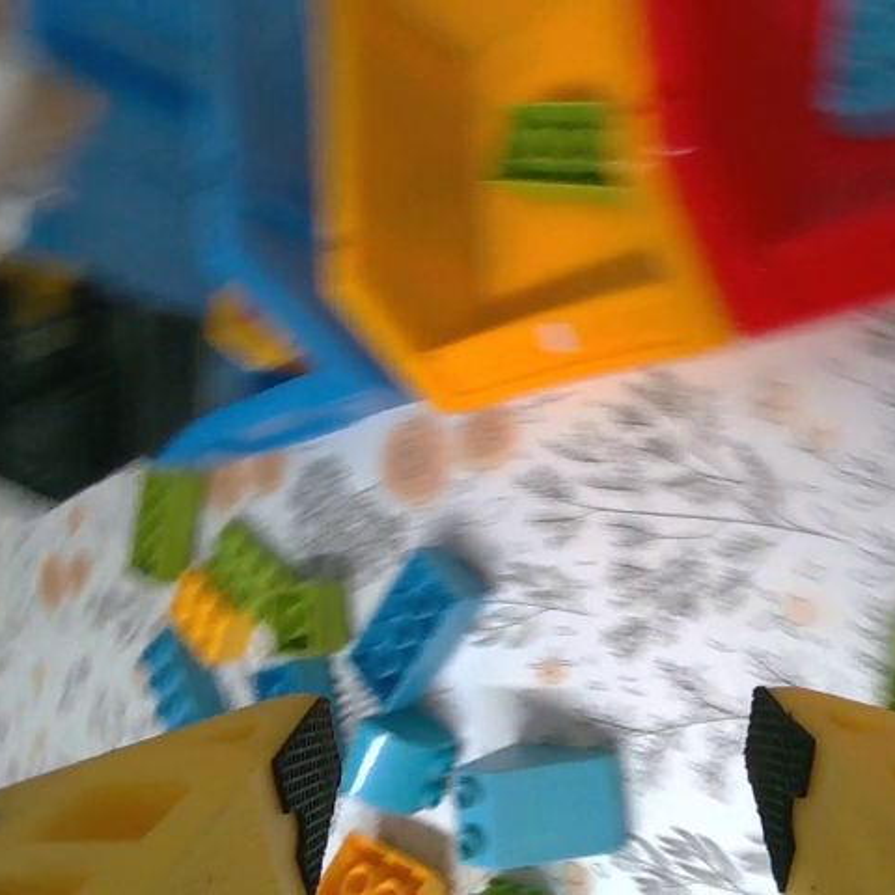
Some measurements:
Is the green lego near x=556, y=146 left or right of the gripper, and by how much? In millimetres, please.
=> From here, 9 mm to the right.
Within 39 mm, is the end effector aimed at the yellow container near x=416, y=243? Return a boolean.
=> False
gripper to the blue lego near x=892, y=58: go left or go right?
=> From what I can see, right.
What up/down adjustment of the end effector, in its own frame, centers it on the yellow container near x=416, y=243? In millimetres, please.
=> Shift 26 mm up.
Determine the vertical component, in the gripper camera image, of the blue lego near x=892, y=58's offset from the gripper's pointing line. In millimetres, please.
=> Approximately 85 mm up.
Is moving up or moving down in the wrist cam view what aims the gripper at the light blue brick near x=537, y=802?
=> Needs to go down.
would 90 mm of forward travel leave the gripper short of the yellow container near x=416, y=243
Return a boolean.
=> True
